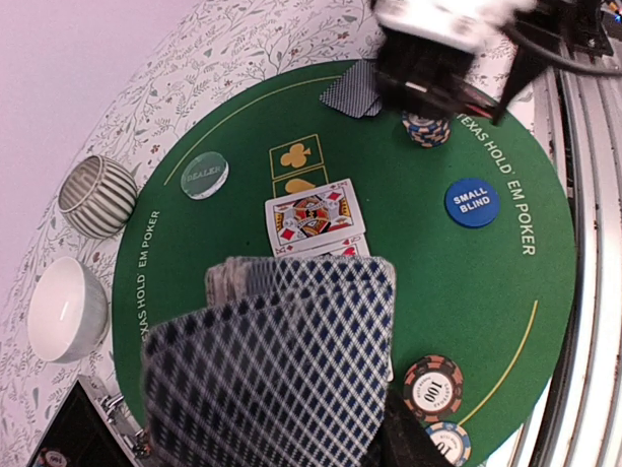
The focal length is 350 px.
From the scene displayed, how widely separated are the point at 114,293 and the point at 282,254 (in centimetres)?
21.4

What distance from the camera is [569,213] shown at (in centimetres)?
24.2

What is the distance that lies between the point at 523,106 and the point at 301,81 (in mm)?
267

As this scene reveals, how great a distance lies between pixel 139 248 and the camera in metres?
0.369

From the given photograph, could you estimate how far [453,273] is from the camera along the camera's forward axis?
0.837ft

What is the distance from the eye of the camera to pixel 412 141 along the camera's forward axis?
0.320 metres

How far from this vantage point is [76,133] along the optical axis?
20.79 inches

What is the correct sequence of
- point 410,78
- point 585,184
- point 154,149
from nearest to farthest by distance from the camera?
point 410,78
point 585,184
point 154,149

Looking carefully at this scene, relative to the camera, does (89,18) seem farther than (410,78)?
Yes

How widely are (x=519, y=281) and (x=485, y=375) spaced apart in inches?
3.02

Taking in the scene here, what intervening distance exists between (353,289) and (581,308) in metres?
0.250

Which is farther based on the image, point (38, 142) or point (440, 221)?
point (38, 142)

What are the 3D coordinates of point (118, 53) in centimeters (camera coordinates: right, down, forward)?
(-39.0, -36.2, 55.8)

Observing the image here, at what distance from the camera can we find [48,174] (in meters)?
0.491

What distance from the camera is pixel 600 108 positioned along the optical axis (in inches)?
10.64

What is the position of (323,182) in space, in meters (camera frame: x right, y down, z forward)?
(0.012, -0.049, 0.331)

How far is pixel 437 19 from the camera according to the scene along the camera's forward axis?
0.096 meters

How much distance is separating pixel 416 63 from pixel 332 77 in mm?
328

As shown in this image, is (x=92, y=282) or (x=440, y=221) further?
(x=92, y=282)

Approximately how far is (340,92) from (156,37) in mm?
531

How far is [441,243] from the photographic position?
26.9 cm

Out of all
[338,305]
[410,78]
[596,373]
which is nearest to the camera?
[338,305]

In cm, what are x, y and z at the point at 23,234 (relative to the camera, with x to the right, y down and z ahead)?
(-50.6, 0.2, 46.5)
